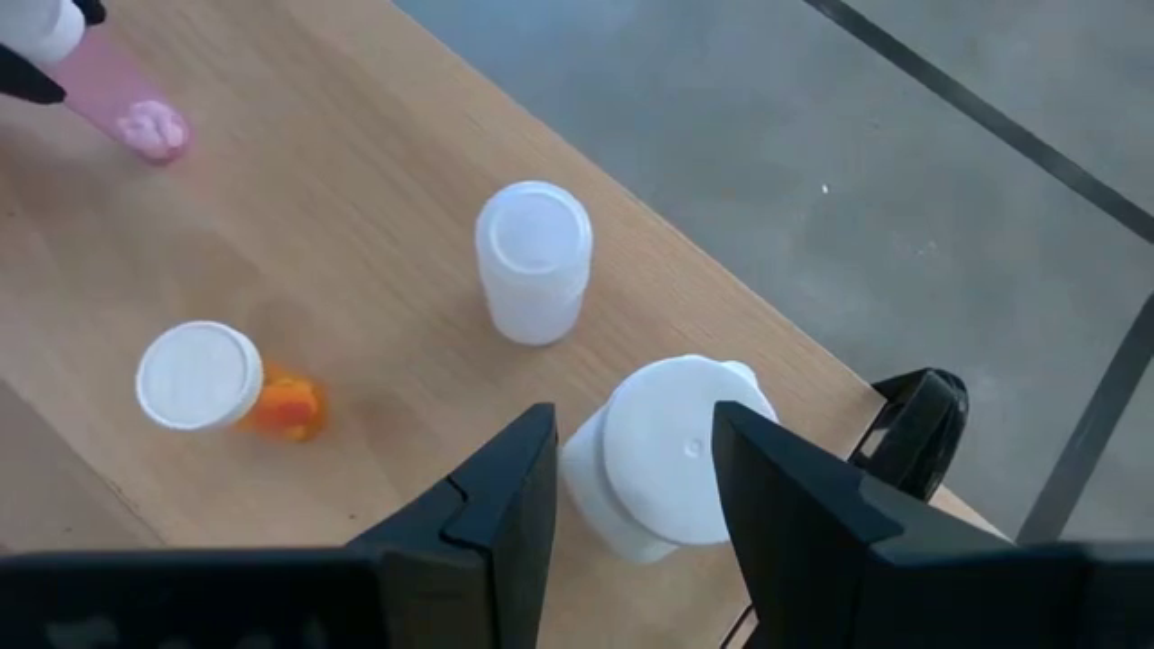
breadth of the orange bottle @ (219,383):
2.2 cm
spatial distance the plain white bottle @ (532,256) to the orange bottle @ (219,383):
8.2 cm
